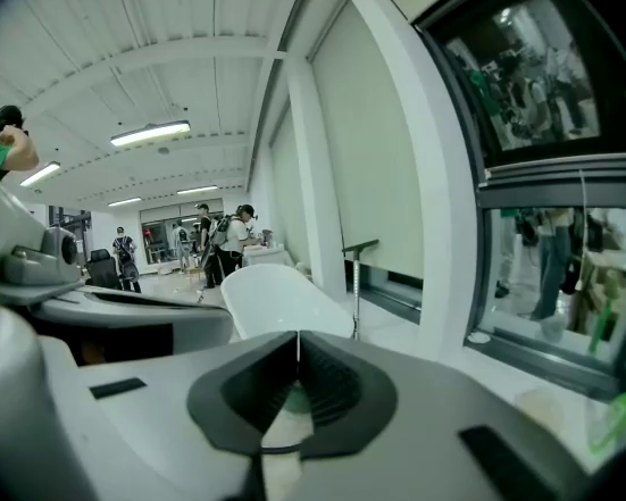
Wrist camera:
Say how much deeper the surface at [297, 100] sits than the surface at [409, 333]. (Unit: m) No need to be exact.
=> around 0.35 m
Checking: how far is the surface at [428, 222] from my camera right now? (Unit: m) No need to be exact.
=> around 0.47 m
How far does the surface at [282, 125] lie from the point of view of this shot? (Unit: m) No need to be exact.
=> around 2.11 m
How far away from the viewer does the surface at [191, 172] sit? (Unit: m) No need to be exact.
=> around 3.80 m
I'm trying to tell which is farther from the camera, the surface at [276, 295] or the surface at [426, 176].
=> the surface at [276, 295]
How far is it from the surface at [282, 125] over to the surface at [409, 333]? (Unit: m) No need to be exact.
=> around 2.75 m
Straight-line distance, the surface at [428, 222] to the surface at [426, 176]? (Unit: m) No need to be exact.
=> around 0.13 m
